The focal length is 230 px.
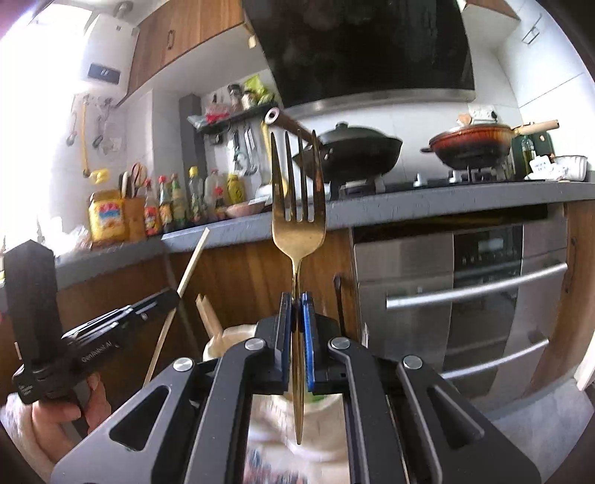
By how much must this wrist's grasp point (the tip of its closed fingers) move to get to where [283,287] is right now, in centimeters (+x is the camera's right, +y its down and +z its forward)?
(-2.5, 5.2, 33.7)

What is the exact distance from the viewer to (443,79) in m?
0.616

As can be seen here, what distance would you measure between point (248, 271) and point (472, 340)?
0.539 metres

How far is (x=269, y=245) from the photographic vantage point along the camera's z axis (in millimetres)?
457

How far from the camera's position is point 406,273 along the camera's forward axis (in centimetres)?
39.1

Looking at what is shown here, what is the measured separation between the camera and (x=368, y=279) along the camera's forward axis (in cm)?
41.4

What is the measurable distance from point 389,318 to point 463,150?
1.681 ft

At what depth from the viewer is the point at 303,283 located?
454 millimetres

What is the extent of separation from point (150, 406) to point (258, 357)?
0.144ft

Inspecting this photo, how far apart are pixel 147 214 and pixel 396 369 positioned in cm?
94.5

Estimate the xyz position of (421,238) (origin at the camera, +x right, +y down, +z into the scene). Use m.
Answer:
(0.231, -0.011, 0.371)

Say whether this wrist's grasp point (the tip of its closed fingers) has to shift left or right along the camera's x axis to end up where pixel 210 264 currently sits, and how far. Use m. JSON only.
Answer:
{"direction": "left", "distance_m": 0.199}

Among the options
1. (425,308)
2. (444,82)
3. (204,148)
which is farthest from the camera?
(204,148)

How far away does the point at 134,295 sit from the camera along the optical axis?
0.432m

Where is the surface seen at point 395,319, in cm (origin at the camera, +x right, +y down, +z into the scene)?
(20.3, 15.2, 41.3)

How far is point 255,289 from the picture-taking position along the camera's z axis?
48.8cm

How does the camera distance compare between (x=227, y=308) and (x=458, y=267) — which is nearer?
(x=458, y=267)

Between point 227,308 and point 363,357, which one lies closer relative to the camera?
point 363,357

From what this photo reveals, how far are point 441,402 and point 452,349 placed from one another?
0.497 m

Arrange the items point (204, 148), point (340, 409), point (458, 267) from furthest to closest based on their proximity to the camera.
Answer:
point (204, 148), point (458, 267), point (340, 409)

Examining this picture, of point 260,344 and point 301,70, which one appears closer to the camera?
point 260,344

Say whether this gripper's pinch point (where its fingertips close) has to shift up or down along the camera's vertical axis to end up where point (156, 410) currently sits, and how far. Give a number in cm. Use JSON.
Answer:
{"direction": "down", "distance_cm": 1.7}

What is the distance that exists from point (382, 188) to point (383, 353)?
427 mm

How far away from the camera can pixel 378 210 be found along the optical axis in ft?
1.178

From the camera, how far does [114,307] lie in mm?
371

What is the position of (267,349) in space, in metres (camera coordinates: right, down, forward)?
(-0.011, 0.040, 0.081)

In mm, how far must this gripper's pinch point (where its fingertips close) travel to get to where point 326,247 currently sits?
304
